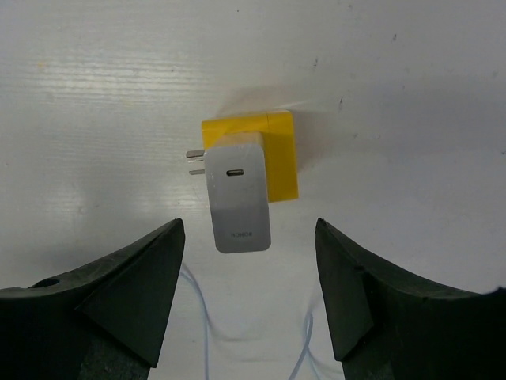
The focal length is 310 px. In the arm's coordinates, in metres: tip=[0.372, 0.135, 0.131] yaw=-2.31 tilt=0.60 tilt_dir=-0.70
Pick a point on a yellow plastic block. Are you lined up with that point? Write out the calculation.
Yellow plastic block: pixel (283, 154)
Where the gripper would land, going straight down: (248, 225)
Error right in the picture ≈ 0.018 m
Error up in the picture ≈ 0.025 m
Picture right, in the arm's axes = (cos(yaw), sin(yaw)) = (cos(-2.31), sin(-2.31)) = (-0.674, -0.739)
Picture up, in the arm's axes = (-sin(yaw), cos(yaw)) = (0.739, -0.674)
Move = error right * picture right + error up * picture up = 0.018 * (-0.674, -0.739) + 0.025 * (0.739, -0.674) = (0.006, -0.030) m
Goal = tip + move = (0.372, 0.135) + (0.006, -0.030) = (0.378, 0.105) m
Distance to move = sqrt(0.006^2 + (-0.030)^2) = 0.031 m
Lined up (within 0.02 m)? 0.031 >= 0.02, so no
